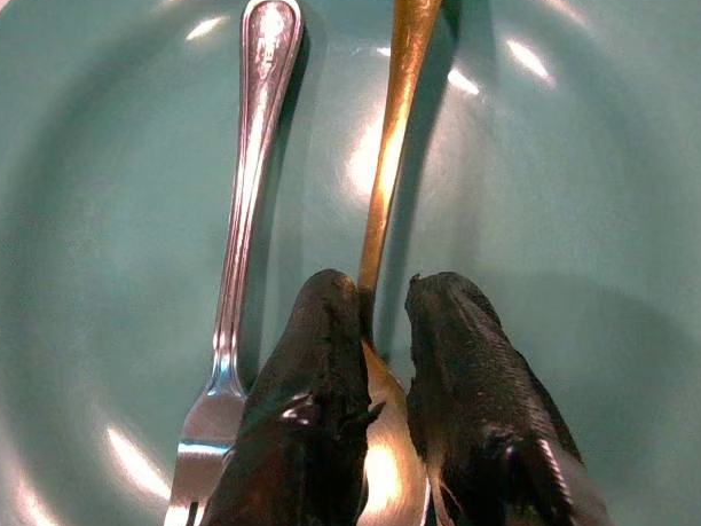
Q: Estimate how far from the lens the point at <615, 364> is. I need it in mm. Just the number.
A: 104
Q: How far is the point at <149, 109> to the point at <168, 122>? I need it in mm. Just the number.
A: 7
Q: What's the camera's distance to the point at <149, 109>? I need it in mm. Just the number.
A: 133
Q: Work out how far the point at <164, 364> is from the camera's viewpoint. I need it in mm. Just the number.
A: 122
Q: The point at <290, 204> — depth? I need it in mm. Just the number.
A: 124
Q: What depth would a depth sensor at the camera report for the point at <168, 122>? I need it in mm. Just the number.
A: 131
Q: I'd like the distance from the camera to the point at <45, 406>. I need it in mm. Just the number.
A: 121
